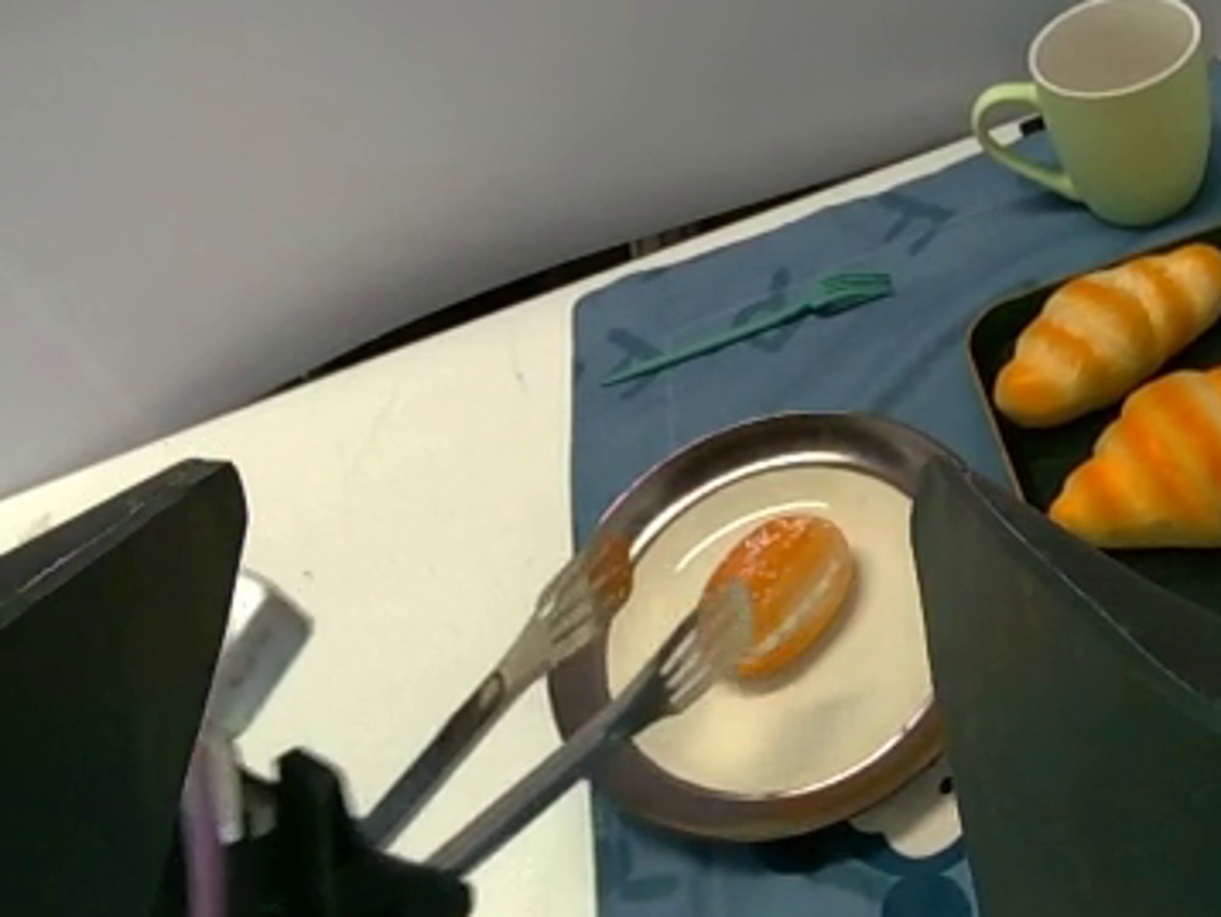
<question>If the light green mug at (1120, 63) were nudged slightly to the left in the image, would the gap between it and the thin green utensil at (839, 292) in the photo shrink?</question>
<answer>yes</answer>
<question>A vertical line sweeps across the photo from right to left. Which does it reach last, the thin green utensil at (839, 292) or the light green mug at (1120, 63)?</question>
<answer>the thin green utensil</answer>
